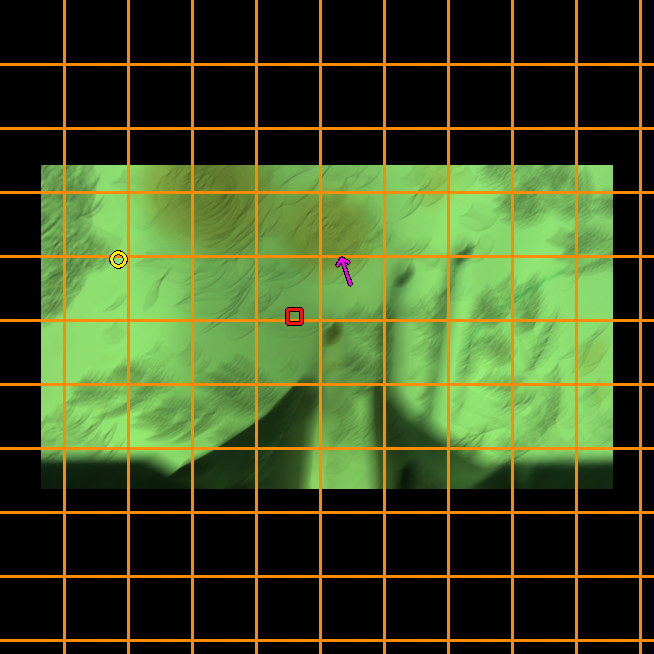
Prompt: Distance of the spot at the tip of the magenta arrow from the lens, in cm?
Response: Around 14.4 centimetres.

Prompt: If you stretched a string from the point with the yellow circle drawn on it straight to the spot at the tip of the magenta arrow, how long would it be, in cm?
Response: Around 7.2 centimetres.

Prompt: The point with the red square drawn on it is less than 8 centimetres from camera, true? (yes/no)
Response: No.

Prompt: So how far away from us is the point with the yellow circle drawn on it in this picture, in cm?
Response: Around 13.5 centimetres.

